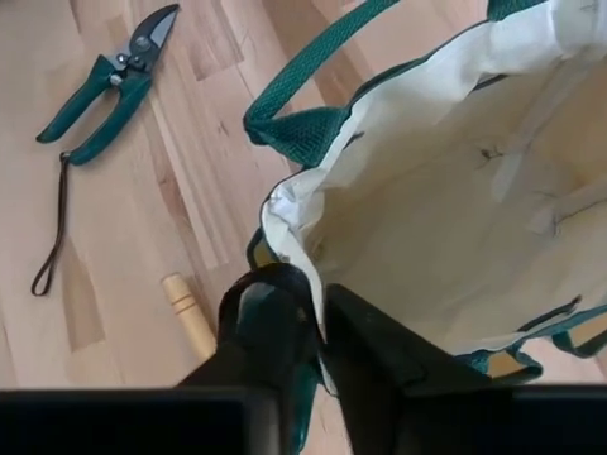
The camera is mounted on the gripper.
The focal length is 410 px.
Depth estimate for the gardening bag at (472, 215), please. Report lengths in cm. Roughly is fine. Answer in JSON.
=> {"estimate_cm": 29}
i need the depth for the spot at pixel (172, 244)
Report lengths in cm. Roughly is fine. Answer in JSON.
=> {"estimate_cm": 32}
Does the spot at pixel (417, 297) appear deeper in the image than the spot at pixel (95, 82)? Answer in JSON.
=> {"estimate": false}
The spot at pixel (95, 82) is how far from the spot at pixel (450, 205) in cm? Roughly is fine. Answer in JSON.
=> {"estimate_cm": 30}
